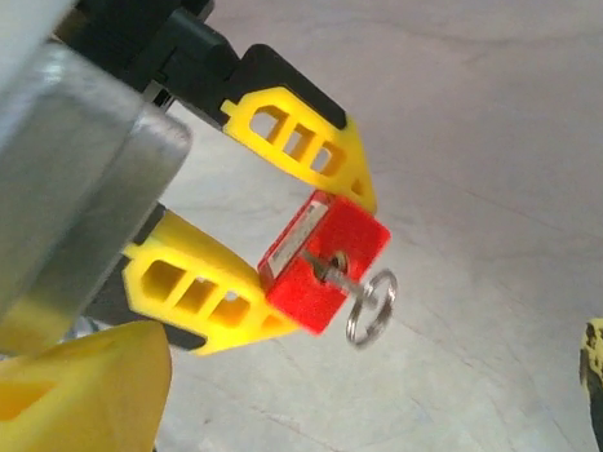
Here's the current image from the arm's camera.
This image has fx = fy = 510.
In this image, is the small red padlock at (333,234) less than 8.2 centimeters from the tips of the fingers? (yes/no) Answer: yes
